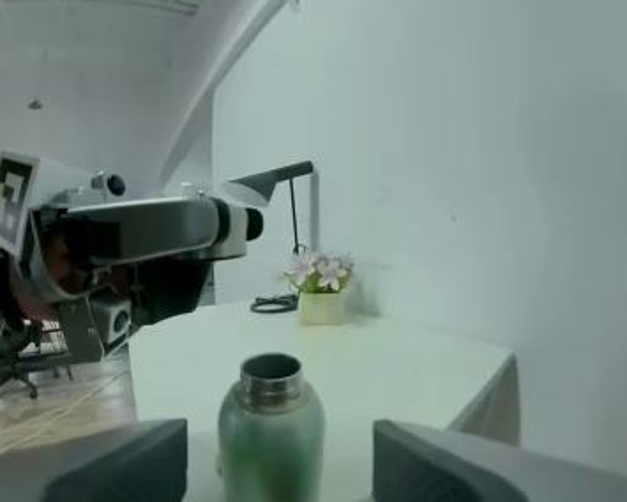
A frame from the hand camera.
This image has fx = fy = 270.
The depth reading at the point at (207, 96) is 1.954 meters.
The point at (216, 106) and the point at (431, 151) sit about 1.750 meters from each other.
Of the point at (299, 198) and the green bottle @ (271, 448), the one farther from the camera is the point at (299, 198).
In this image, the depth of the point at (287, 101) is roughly 1.070 meters.
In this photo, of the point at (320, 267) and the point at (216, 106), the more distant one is the point at (216, 106).
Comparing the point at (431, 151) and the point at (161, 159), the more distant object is the point at (161, 159).
